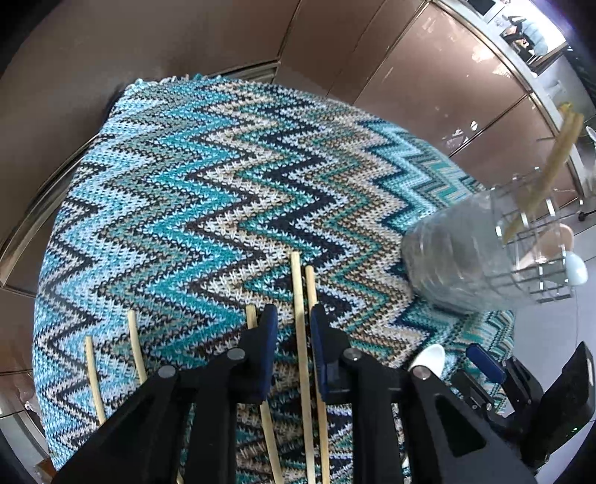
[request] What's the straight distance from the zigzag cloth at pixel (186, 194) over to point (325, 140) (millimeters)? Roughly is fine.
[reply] 130 millimetres
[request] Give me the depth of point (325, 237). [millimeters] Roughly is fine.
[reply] 163 millimetres
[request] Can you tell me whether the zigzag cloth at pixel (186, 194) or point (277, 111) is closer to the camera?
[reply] the zigzag cloth at pixel (186, 194)
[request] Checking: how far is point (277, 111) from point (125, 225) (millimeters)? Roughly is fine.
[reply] 163 millimetres
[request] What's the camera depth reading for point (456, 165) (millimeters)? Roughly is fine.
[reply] 273 millimetres
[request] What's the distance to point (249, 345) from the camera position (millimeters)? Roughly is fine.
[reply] 89 millimetres
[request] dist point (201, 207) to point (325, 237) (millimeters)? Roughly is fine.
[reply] 89 millimetres
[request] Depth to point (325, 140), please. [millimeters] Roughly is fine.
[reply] 191 millimetres
